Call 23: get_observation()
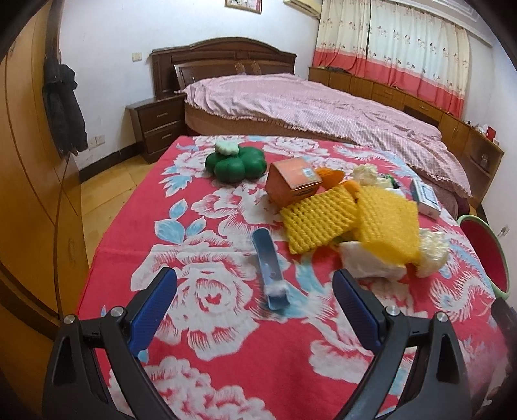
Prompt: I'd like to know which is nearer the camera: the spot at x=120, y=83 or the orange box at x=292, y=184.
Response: The orange box at x=292, y=184

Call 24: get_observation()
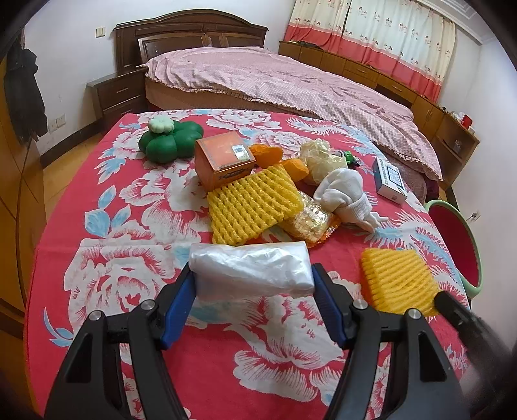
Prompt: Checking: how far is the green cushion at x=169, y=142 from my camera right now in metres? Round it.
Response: ~0.22 m

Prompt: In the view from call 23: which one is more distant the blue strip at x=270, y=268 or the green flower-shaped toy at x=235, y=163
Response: The green flower-shaped toy

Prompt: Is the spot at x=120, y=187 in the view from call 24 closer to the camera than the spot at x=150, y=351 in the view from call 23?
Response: No

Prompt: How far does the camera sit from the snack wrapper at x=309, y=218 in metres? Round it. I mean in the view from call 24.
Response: ~0.18 m

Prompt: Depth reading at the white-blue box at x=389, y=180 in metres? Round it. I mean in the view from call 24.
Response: ~0.25 m

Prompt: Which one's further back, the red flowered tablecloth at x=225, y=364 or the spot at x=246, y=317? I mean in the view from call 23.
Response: The spot at x=246, y=317

